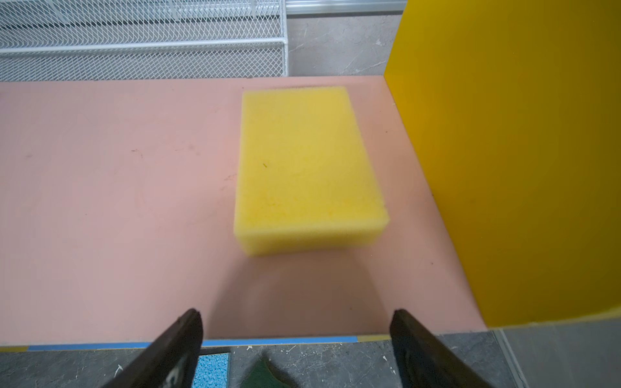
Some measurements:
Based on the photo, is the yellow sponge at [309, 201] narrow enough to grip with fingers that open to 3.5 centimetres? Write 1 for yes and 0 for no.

0

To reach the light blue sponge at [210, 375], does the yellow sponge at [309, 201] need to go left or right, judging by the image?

left

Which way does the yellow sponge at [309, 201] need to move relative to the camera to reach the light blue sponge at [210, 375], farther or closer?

farther

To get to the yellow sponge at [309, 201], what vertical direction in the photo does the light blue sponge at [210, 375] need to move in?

up

